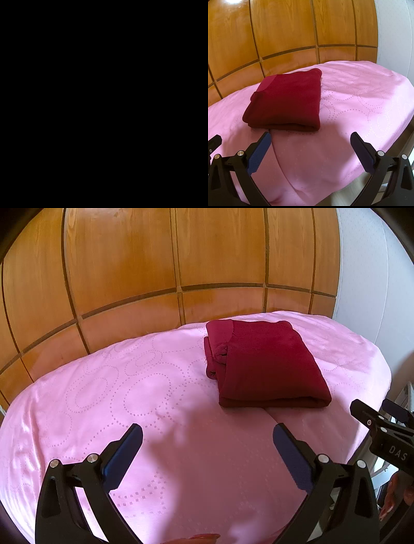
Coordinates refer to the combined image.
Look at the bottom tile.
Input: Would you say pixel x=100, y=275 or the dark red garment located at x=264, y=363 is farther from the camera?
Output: pixel x=100, y=275
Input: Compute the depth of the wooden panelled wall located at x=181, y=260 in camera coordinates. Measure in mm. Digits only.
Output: 394
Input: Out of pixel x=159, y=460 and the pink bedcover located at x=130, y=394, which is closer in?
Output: pixel x=159, y=460
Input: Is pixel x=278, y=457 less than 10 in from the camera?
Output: yes
